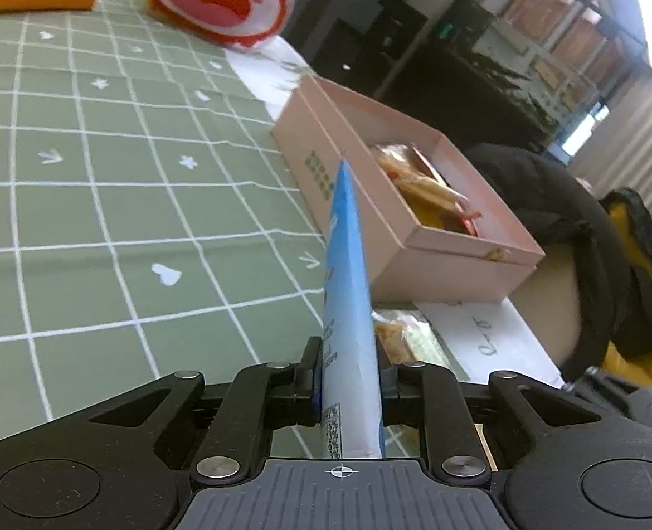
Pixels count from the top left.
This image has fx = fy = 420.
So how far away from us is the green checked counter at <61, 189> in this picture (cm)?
approx. 19.2 cm
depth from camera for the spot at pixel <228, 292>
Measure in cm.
approx. 21.4 cm
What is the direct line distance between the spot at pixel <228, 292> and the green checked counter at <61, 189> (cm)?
approx. 11.0 cm
